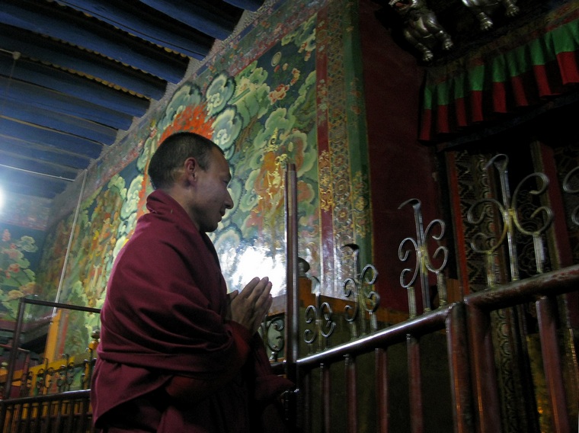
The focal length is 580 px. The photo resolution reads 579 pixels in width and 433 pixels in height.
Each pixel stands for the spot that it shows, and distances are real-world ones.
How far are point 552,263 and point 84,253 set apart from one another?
5.32m

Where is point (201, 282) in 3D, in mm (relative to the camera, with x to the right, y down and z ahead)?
(-222, 166, 1472)

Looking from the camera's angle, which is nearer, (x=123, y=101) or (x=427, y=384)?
(x=427, y=384)

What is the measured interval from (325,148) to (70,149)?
4.80 m

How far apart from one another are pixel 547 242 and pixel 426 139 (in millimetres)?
1026

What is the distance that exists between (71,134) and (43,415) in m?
3.95

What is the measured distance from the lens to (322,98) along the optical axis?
400 centimetres

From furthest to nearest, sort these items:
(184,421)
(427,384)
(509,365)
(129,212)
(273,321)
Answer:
(129,212), (509,365), (427,384), (273,321), (184,421)

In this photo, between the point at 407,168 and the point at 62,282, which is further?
the point at 62,282

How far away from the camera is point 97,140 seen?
7.35 metres

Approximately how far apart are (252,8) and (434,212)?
101 inches

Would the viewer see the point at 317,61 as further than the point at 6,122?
No

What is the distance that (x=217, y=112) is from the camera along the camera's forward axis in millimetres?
5258

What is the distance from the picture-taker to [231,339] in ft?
4.57

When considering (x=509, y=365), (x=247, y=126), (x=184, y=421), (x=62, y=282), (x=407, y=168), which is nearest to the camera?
(x=184, y=421)

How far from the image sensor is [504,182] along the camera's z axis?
133 cm

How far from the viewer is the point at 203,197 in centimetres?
168

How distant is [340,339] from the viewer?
261 cm

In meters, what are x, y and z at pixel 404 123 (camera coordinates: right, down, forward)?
(0.78, -0.63, 3.96)

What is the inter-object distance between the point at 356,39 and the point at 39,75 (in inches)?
150

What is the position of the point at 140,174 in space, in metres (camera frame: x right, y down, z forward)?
(-1.60, -0.45, 6.27)

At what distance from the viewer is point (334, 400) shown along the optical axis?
2.37 m

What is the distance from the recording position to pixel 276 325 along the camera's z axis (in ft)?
6.56
